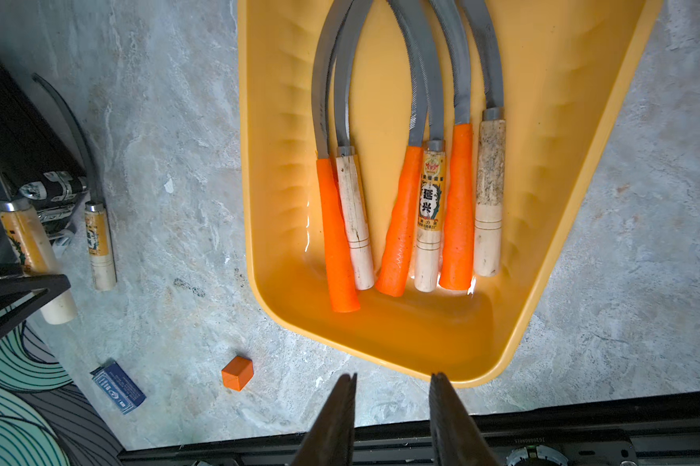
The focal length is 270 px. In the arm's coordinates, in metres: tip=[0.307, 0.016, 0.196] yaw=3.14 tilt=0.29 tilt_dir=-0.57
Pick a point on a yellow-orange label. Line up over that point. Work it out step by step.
Yellow-orange label: pixel (434, 166)
Where the gripper would land: (432, 238)
Error right in the picture ≈ -0.002 m
Error up in the picture ≈ 0.060 m
Picture right, in the arm's axes = (cos(yaw), sin(yaw)) = (cos(3.14), sin(3.14)) = (-1.000, 0.002)
Picture up, in the arm's axes = (-sin(yaw), cos(yaw)) = (-0.002, -1.000)
Move = error right × picture right + error up × picture up = -0.002 × (-1.000, 0.002) + 0.060 × (-0.002, -1.000) = (0.002, -0.060) m
Target = tip + move = (0.307, 0.016) + (0.002, -0.060) = (0.309, -0.044) m
Distance to move = √(0.002² + (-0.060)²) = 0.060 m
Lined up already (within 0.02 m)? 0.060 ≥ 0.02, so no
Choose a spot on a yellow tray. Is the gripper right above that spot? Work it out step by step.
Yellow tray: pixel (572, 47)
Where the gripper would land: (432, 238)
Error right in the picture ≈ 0.092 m
Error up in the picture ≈ 0.140 m
Picture right, in the arm's axes = (cos(yaw), sin(yaw)) = (cos(3.14), sin(3.14)) = (-1.000, 0.002)
Picture up, in the arm's axes = (-sin(yaw), cos(yaw)) = (-0.002, -1.000)
Move = error right × picture right + error up × picture up = 0.092 × (-1.000, 0.002) + 0.140 × (-0.002, -1.000) = (-0.092, -0.140) m
Target = tip + move = (0.307, 0.016) + (-0.092, -0.140) = (0.215, -0.124) m
Distance to move = √((-0.092)² + (-0.140)²) = 0.168 m
Lined up (within 0.02 m)? 0.168 ≥ 0.02, so no
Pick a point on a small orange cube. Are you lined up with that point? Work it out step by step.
Small orange cube: pixel (238, 371)
Where the gripper would land: (432, 238)
Error right in the picture ≈ -0.272 m
Error up in the picture ≈ -0.219 m
Picture right, in the arm's axes = (cos(yaw), sin(yaw)) = (cos(3.14), sin(3.14)) = (-1.000, 0.002)
Picture up, in the arm's axes = (-sin(yaw), cos(yaw)) = (-0.002, -1.000)
Move = error right × picture right + error up × picture up = -0.272 × (-1.000, 0.002) + (-0.219) × (-0.002, -1.000) = (0.272, 0.218) m
Target = tip + move = (0.307, 0.016) + (0.272, 0.218) = (0.579, 0.234) m
Distance to move = √(0.272² + 0.218²) = 0.349 m
Lined up (within 0.02 m)? 0.349 ≥ 0.02, so no
